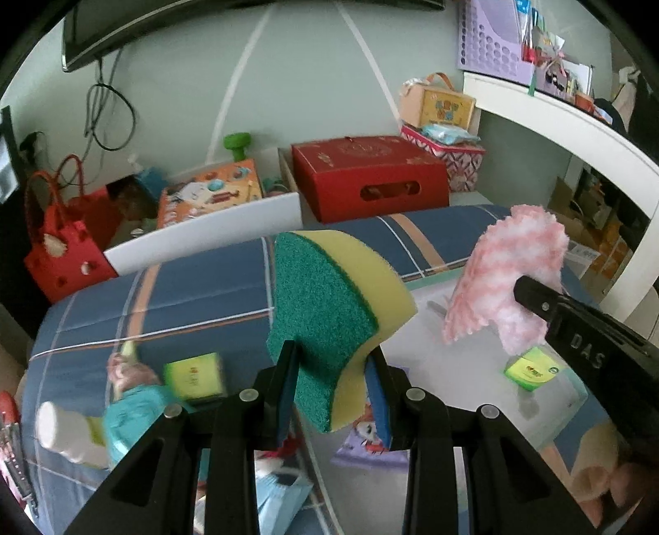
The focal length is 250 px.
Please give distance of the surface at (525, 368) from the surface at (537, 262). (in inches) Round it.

approx 6 in

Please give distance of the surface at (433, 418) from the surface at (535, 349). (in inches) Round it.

approx 8 in

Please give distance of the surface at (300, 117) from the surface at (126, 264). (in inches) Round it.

approx 22 in

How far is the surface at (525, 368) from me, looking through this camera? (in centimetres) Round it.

Roughly 19 cm.

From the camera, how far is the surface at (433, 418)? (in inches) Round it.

The camera is 3 in from the surface at (433, 418).

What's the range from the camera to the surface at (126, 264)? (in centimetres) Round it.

It's roughly 39 cm from the lens.

